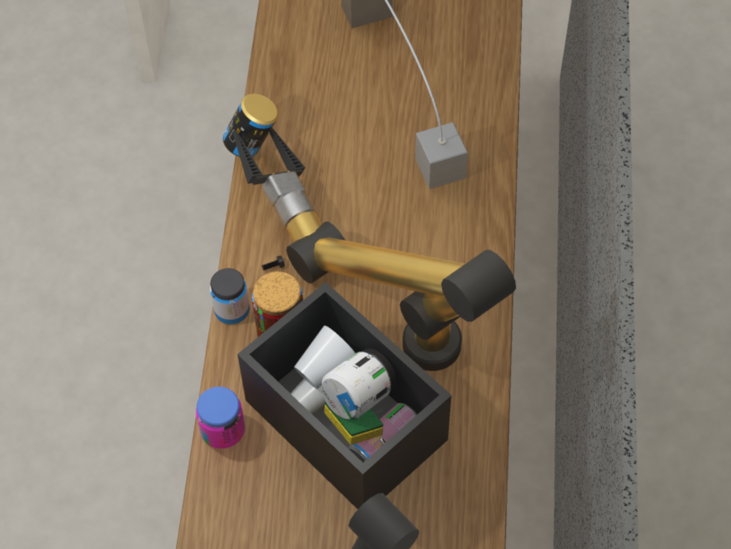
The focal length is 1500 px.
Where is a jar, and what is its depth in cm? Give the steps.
Position in the image: (220, 417)
Opposite edges: (214, 387), (226, 447)
Size in pixels = sqrt((226 - 214)**2 + (447 - 387)**2) = 61 px
True size ~ 10.8 cm
Distance = focal length * true size / size in pixels = 1500 * 10.8 / 61 = 265.6 cm
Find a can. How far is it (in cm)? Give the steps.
Position in the image: (251, 124)
Opposite edges: (233, 154), (266, 97)
Size in pixels = sqrt((266 - 233)**2 + (154 - 97)**2) = 66 px
True size ~ 12.6 cm
Distance = focal length * true size / size in pixels = 1500 * 12.6 / 66 = 286.4 cm
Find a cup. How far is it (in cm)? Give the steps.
Position in the image: (323, 357)
Opposite edges: (302, 376), (341, 338)
Size in pixels = sqrt((341 - 302)**2 + (376 - 338)**2) = 54 px
True size ~ 9.1 cm
Distance = focal length * true size / size in pixels = 1500 * 9.1 / 54 = 252.8 cm
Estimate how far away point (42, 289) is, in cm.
370.1
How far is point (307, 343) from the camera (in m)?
2.63
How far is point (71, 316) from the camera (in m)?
3.66
